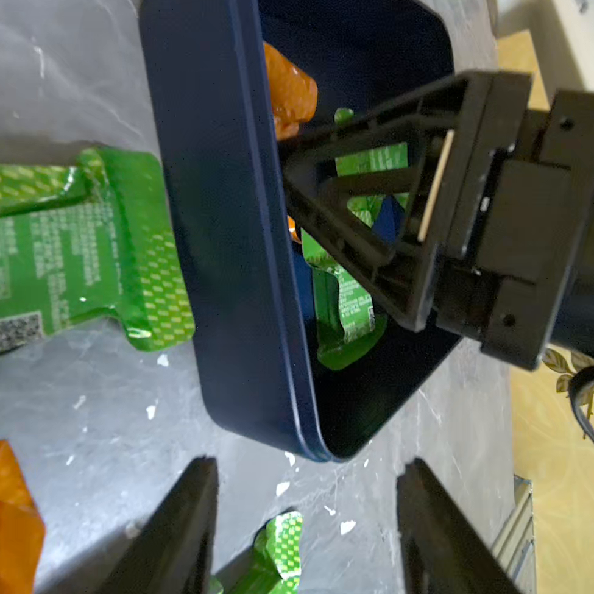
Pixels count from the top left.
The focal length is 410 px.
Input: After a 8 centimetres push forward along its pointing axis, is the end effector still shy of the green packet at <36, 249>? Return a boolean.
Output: False
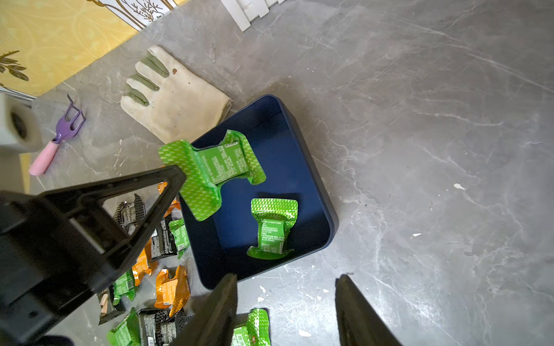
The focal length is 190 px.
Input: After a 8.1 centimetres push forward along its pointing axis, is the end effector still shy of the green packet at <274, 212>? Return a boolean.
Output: True
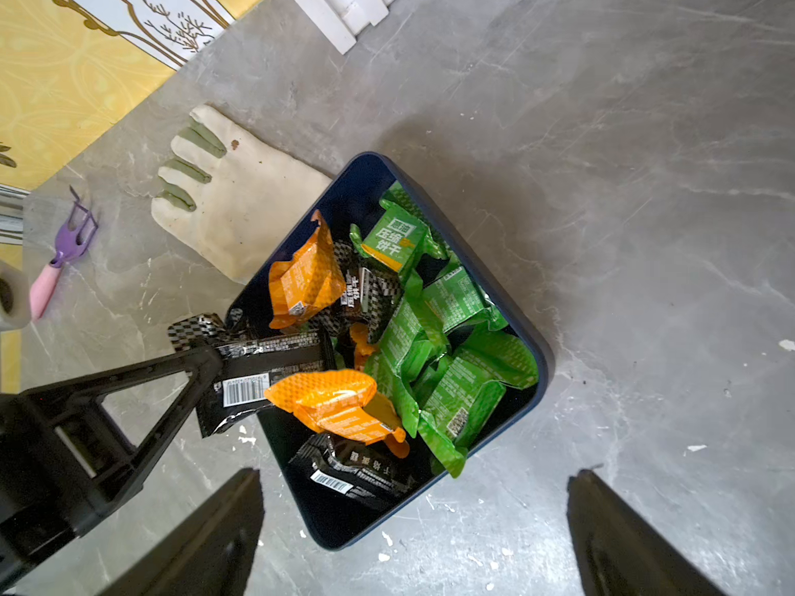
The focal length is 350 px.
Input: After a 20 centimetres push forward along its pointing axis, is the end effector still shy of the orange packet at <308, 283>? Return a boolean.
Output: False
